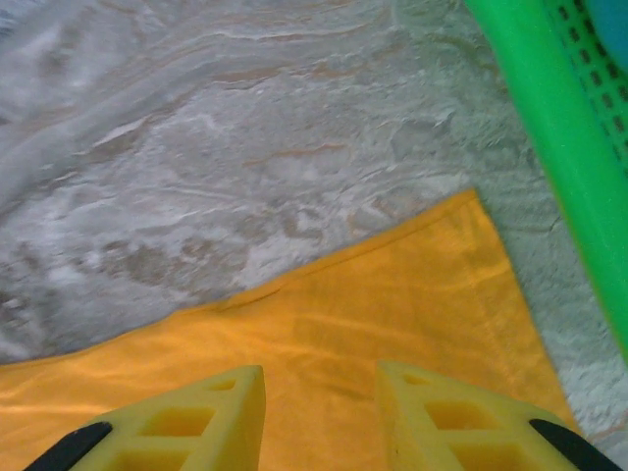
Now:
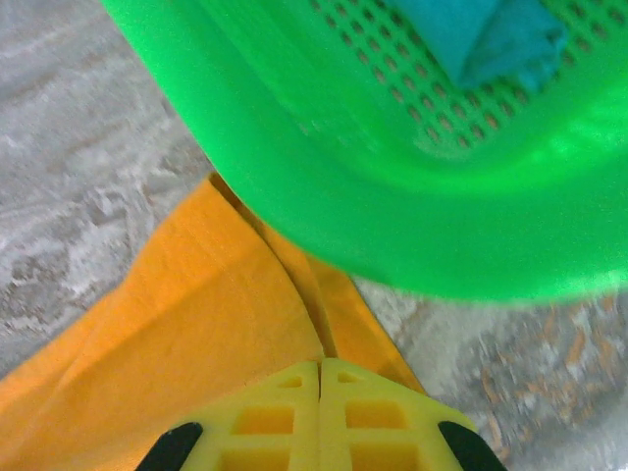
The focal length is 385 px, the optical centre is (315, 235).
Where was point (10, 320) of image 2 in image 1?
[168, 290]
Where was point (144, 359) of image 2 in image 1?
[310, 378]
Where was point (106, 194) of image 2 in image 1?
[306, 211]
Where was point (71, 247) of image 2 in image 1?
[252, 247]
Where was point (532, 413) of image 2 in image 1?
out of view
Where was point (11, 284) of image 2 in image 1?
[177, 258]
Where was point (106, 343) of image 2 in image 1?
[273, 351]
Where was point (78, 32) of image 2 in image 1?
[315, 40]
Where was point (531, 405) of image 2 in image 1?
out of view
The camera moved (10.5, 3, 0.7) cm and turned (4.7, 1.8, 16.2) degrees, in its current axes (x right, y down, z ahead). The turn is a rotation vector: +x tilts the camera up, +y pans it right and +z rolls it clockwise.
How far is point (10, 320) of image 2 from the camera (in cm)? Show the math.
Same point in image 1: (168, 290)
Lens distortion: small
Corrected for the turn = (168, 290) rotated by (-4.7, -1.8, -16.2) degrees = (178, 365)
Disparity in x = 178 - 10 = 168 px
Pixels from centre = 178 - 315 = -137 px
Depth = (focal length * move right - pixels from centre * move ahead) / disparity = (385 * 10.5 - (-137) * 0.7) / 168 = (4042.5 - (-95.9)) / 168 = 4138.4 / 168 = 24.6 cm
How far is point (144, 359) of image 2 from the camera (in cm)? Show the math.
Same point in image 1: (310, 378)
Lens distortion: small
Corrected for the turn = (310, 378) rotated by (-4.7, -1.8, -16.2) degrees = (344, 412)
Disparity in x = 344 - 144 = 200 px
Pixels from centre = 344 - 315 = 29 px
Depth = (focal length * move right - pixels from centre * move ahead) / disparity = (385 * 10.5 - 29 * 0.7) / 200 = (4042.5 - 20.3) / 200 = 4022.2 / 200 = 20.1 cm
